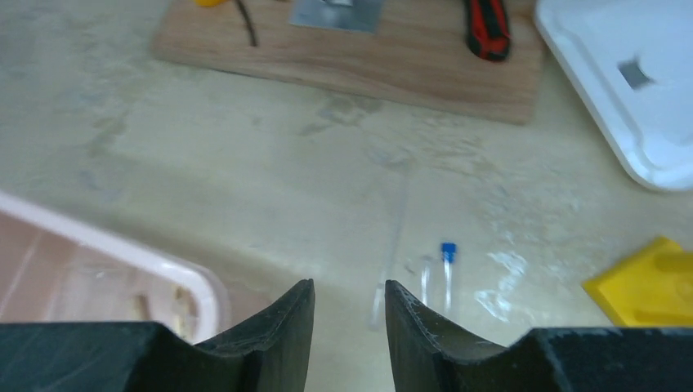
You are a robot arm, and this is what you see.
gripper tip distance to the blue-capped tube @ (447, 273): 197 millimetres.
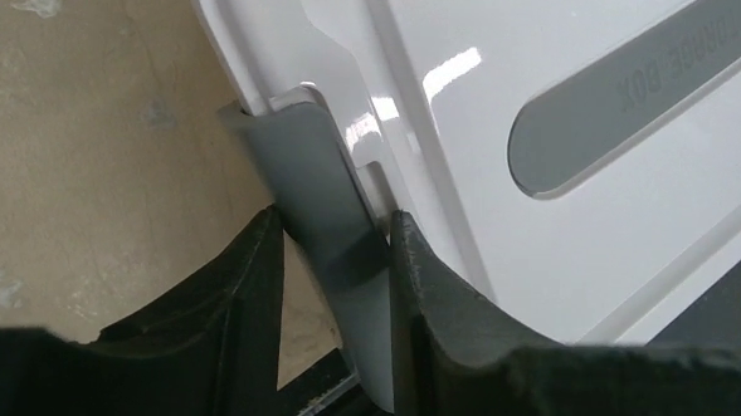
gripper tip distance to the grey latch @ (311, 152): 28 millimetres.
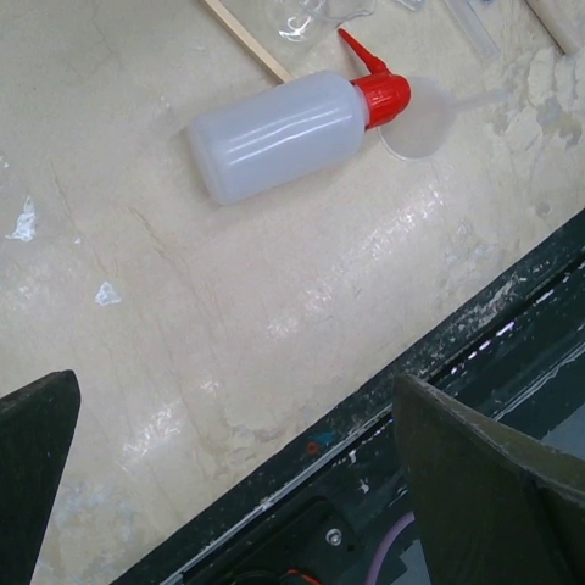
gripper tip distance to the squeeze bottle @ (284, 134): 216 millimetres.
